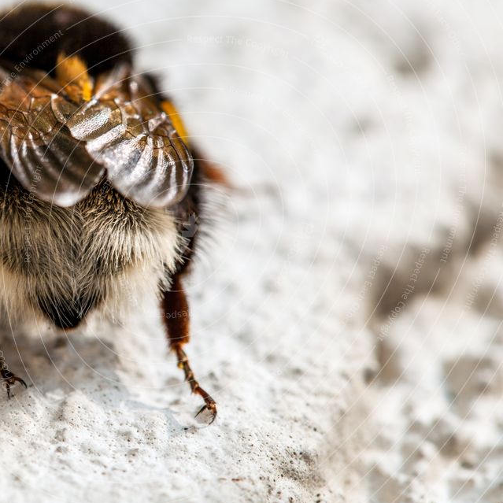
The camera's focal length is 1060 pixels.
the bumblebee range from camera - 3 centimeters
